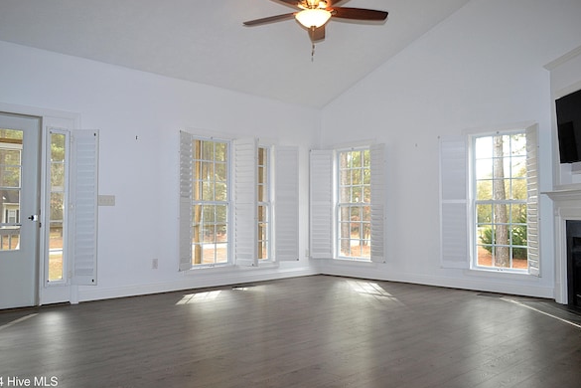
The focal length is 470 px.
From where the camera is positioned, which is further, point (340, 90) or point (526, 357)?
point (340, 90)

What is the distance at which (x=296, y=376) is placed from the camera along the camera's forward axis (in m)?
3.01

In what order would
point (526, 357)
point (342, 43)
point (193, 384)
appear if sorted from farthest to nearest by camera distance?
point (342, 43) > point (526, 357) > point (193, 384)

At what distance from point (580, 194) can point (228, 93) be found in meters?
4.70

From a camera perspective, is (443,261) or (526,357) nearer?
(526,357)

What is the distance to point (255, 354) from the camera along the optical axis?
347 cm

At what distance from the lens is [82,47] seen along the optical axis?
17.7 ft

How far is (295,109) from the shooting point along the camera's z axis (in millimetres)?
7927

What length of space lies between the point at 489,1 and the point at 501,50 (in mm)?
722

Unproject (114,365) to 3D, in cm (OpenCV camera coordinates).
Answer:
(-120, 117, 322)

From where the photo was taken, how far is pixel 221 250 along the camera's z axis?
694 centimetres

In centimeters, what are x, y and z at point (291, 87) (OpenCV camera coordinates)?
(2, -168, 740)

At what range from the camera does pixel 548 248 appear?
5850 mm

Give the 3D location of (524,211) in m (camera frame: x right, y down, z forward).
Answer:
(3.10, 0.23, 6.28)

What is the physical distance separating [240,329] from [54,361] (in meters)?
1.53

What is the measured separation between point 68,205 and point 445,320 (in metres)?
4.32

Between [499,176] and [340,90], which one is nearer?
[499,176]

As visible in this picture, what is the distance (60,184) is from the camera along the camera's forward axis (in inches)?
215

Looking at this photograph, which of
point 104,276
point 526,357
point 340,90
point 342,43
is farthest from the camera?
point 340,90

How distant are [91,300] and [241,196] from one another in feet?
8.11

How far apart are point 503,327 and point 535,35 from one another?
12.6ft

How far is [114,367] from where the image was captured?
10.4 ft

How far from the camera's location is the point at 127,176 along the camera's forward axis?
19.4ft
